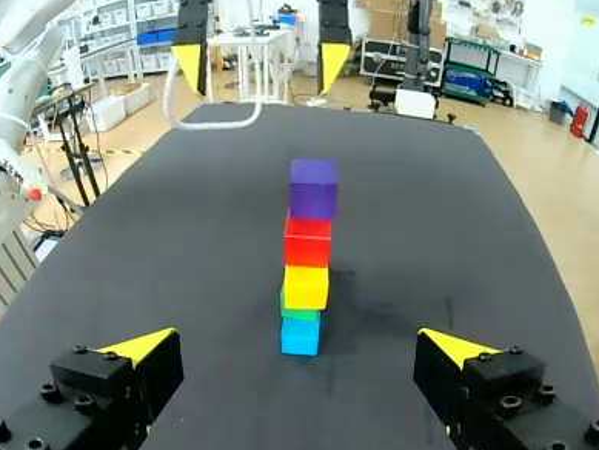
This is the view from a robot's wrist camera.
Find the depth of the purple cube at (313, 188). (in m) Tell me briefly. Roughly 0.21m from the viewpoint.
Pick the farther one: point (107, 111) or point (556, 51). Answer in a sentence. The more distant is point (556, 51).
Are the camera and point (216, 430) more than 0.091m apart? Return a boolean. True
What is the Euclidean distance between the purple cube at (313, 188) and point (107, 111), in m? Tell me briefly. ~3.01m
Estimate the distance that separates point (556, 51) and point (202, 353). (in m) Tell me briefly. Estimated: 5.05m.
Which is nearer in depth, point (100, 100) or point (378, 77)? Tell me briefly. Point (100, 100).
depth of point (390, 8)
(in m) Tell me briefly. Close to 2.94m.
